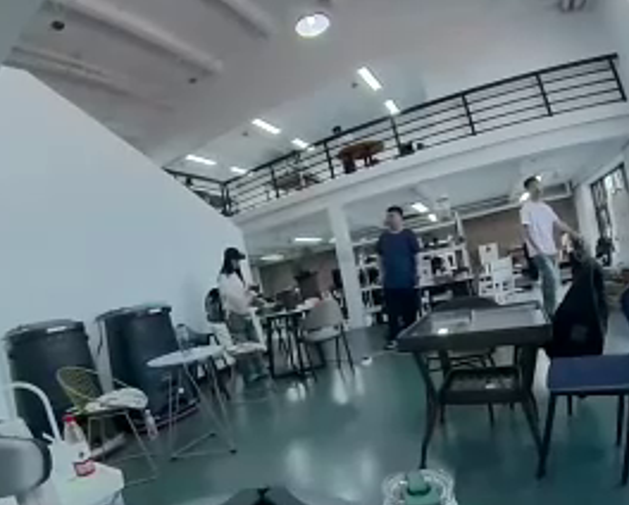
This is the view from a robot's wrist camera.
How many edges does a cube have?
A cube has 12 edges.
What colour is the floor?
The floor is green.
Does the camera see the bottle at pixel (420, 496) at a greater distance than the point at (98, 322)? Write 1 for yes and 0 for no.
0
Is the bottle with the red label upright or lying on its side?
The bottle with the red label is upright.
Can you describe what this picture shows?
It shows a tall indoor space with a railed upper level, where three people are standing among scattered tables and chairs.
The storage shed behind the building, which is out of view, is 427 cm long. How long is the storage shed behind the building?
The storage shed is 427 cm long.
